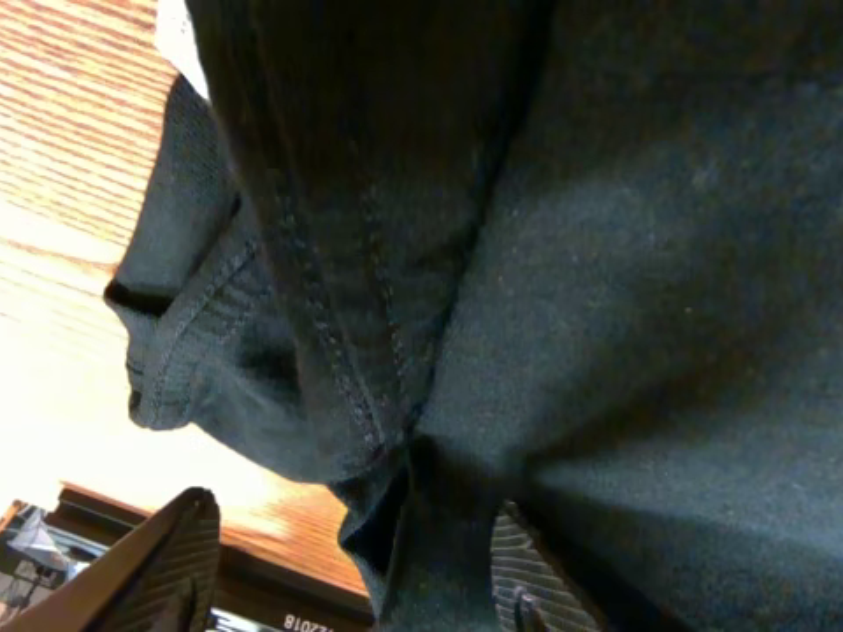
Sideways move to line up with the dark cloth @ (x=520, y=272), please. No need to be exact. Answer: right: 1 in
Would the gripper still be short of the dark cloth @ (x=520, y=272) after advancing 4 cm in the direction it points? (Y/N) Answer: N
